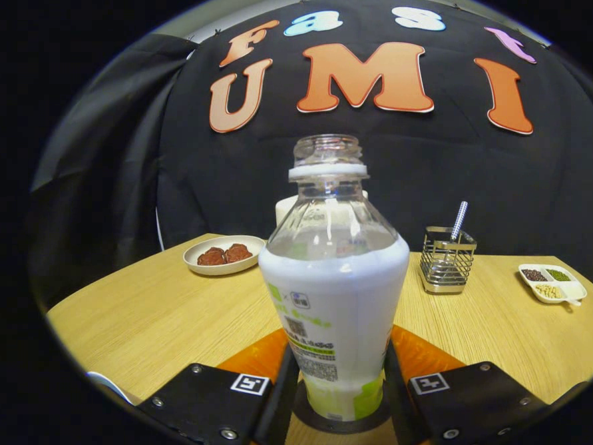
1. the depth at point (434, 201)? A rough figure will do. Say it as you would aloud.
forty-one centimetres
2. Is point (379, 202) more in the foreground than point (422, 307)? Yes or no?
no
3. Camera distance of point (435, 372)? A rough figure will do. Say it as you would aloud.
six centimetres
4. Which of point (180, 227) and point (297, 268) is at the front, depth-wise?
point (297, 268)
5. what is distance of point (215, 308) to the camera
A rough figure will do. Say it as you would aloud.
twenty-eight centimetres
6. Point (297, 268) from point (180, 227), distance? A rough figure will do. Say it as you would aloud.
ninety-four centimetres
